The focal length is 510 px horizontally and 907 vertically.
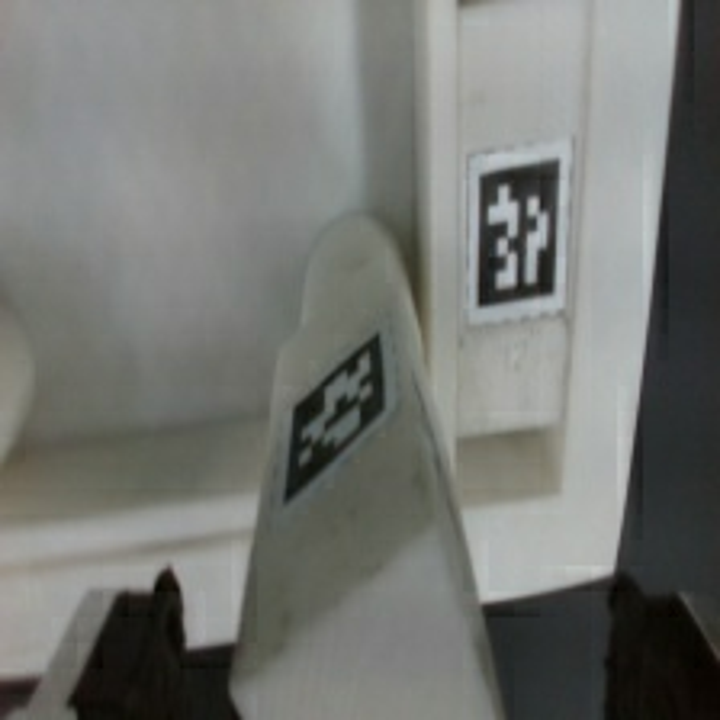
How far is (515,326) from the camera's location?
13.5 centimetres

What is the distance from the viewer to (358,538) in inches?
2.89

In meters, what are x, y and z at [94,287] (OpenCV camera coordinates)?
(-0.081, -0.011, 0.152)

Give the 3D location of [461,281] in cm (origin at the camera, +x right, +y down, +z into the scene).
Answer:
(2.5, -1.1, 13.1)

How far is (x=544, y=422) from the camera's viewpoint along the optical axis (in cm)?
14.2

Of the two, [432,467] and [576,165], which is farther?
[576,165]

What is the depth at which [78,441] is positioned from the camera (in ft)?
0.538

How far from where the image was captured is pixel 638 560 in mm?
195

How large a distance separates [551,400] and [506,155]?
0.137 feet

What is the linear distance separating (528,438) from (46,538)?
0.460 ft

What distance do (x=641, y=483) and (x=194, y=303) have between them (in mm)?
159

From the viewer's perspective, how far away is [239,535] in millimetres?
147

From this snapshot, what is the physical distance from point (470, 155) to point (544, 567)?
7.6cm

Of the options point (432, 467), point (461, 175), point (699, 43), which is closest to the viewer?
point (432, 467)

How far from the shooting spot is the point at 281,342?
6.30 inches

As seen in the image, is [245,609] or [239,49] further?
[239,49]

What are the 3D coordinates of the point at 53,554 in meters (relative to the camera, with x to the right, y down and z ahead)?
(-0.089, 0.032, 0.145)

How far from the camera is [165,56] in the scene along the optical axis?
0.450 ft

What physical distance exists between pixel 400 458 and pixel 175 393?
0.106 metres

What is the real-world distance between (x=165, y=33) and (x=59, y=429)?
0.080m

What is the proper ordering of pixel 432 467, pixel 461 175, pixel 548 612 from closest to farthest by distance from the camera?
pixel 432 467
pixel 461 175
pixel 548 612

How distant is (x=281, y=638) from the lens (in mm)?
72
